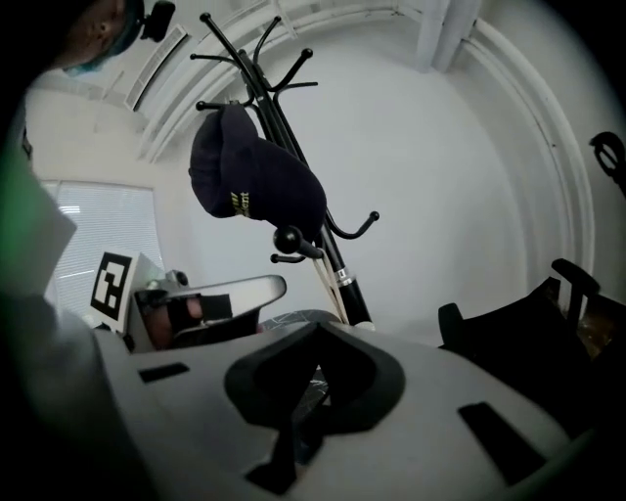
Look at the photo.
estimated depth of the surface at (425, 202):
69.0cm
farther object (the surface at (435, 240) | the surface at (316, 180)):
the surface at (435, 240)
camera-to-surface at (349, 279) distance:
22.2cm
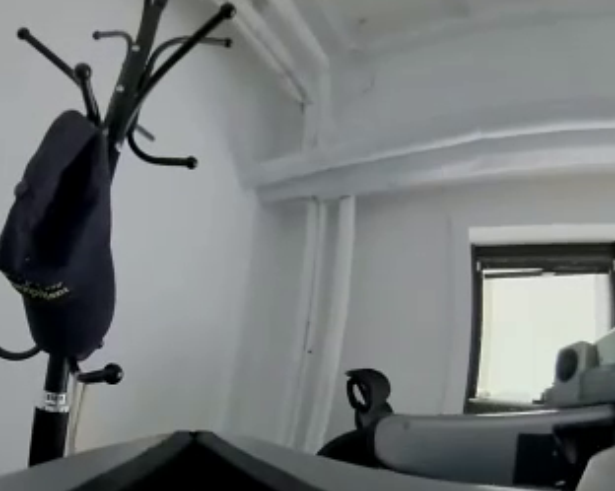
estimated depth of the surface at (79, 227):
23.1cm
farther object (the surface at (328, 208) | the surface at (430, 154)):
the surface at (328, 208)
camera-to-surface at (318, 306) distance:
166.7cm
